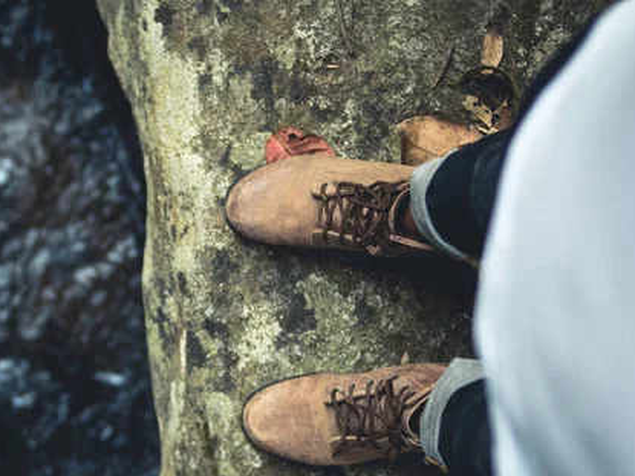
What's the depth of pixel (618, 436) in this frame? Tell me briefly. 57.4 centimeters.
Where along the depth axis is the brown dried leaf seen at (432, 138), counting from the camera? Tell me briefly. Looks like 119.5 centimeters.
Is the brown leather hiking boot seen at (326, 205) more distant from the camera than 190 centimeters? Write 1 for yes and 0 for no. 0
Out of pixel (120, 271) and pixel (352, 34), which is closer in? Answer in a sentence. That's pixel (352, 34).
